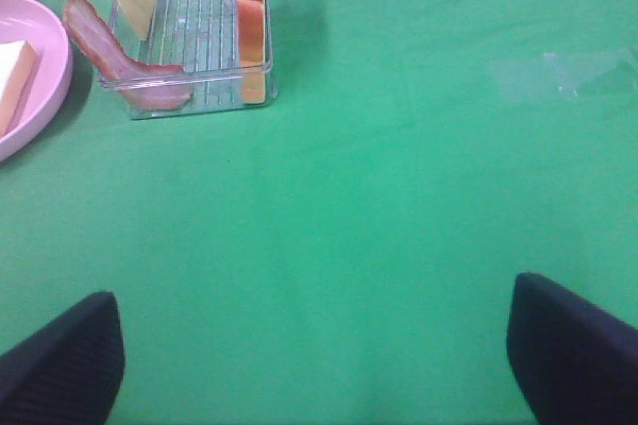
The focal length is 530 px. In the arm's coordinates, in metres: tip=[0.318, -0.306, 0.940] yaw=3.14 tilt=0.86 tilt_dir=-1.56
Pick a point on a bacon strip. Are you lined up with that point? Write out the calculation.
Bacon strip: at (88, 31)
Where the gripper would land if lowered vertically: (301, 410)
Offset right in the image ≈ -0.152 m
Offset up in the image ≈ 0.253 m
Image right, in the arm's axes = (cos(yaw), sin(yaw)) = (cos(3.14), sin(3.14)) = (-1.000, 0.002)
Image up, in the arm's axes = (-sin(yaw), cos(yaw)) = (-0.002, -1.000)
Move = offset right · image right + offset up · image up = -0.152 · (-1.000, 0.002) + 0.253 · (-0.002, -1.000) = (0.151, -0.253) m
New position = tip + move = (0.318, -0.306) + (0.151, -0.253) = (0.469, -0.559) m
Distance to move = √(0.151² + (-0.253)²) = 0.295 m
Lined up (within 0.02 m)? 0.295 ≥ 0.02, so no
